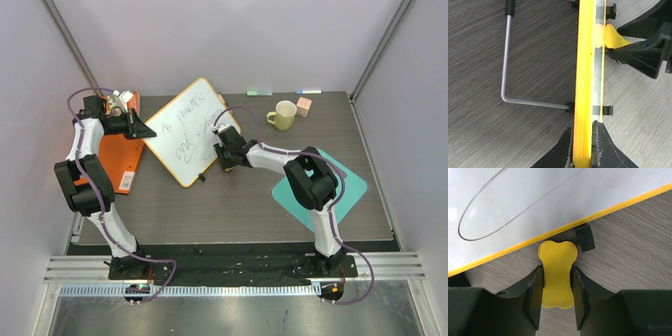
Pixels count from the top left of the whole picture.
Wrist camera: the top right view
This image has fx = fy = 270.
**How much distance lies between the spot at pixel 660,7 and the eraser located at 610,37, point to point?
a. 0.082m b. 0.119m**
a

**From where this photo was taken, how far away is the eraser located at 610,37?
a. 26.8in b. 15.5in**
b

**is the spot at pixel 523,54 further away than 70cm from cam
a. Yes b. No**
b

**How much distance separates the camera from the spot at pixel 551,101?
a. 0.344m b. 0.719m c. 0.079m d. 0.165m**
a

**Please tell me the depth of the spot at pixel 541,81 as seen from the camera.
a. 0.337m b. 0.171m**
a

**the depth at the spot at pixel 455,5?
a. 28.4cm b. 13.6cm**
a

